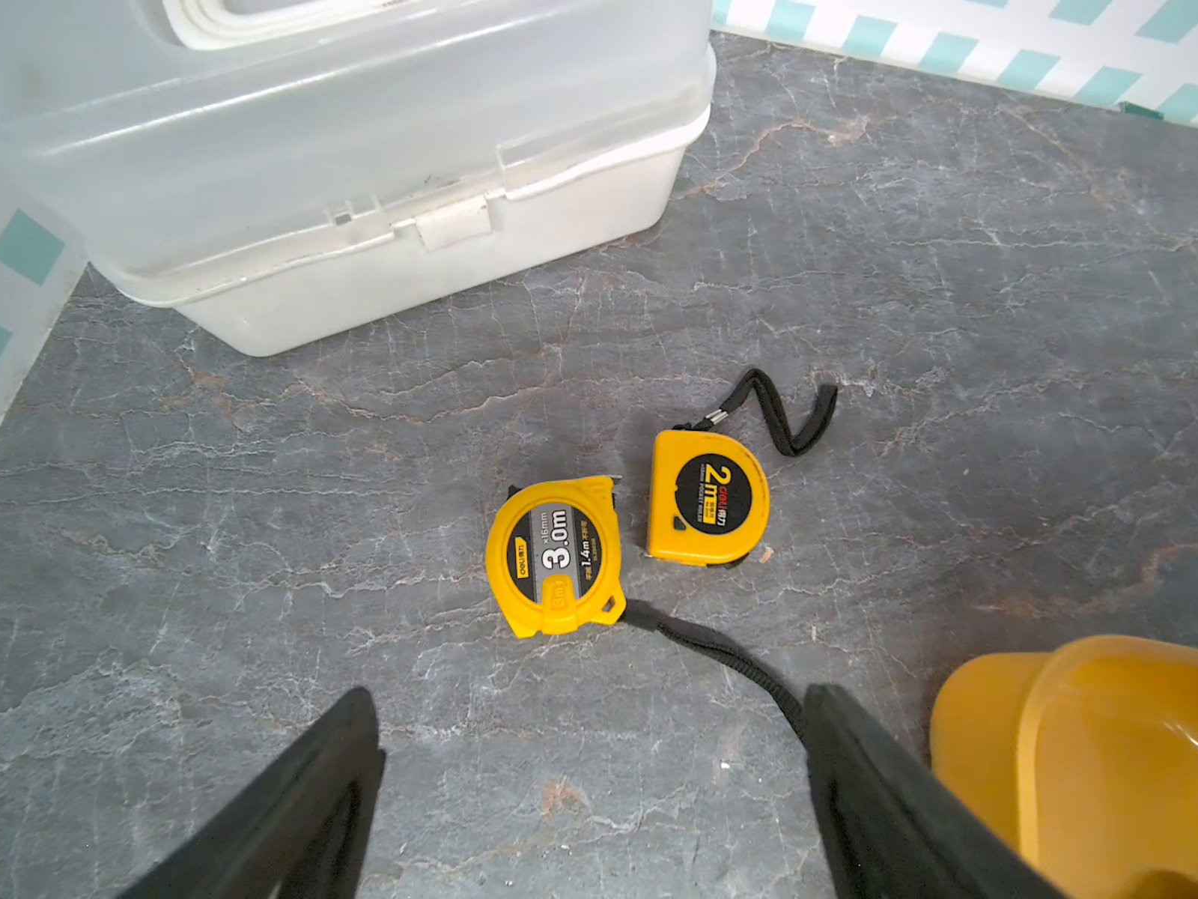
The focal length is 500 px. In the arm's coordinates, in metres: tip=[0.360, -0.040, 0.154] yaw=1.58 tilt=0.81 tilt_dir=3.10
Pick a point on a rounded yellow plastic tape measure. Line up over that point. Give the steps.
Rounded yellow plastic tape measure: pixel (556, 554)
Where the gripper would land: (567, 666)
Offset right in the picture ≈ -0.007 m
Offset up in the picture ≈ 0.043 m
Picture right, in the arm's axes = (cos(yaw), sin(yaw)) = (cos(1.58), sin(1.58)) = (-0.009, 1.000)
Picture up, in the arm's axes = (-sin(yaw), cos(yaw)) = (-1.000, -0.009)
Move = offset right × picture right + offset up × picture up = -0.007 × (-0.009, 1.000) + 0.043 × (-1.000, -0.009) = (-0.043, -0.007) m
New position = tip + move = (0.360, -0.040) + (-0.043, -0.007) = (0.317, -0.047) m
Length of the move = √((-0.043)² + (-0.007)²) = 0.044 m
Lined up before moving (within 0.02 m)? 0.044 ≥ 0.02, so no
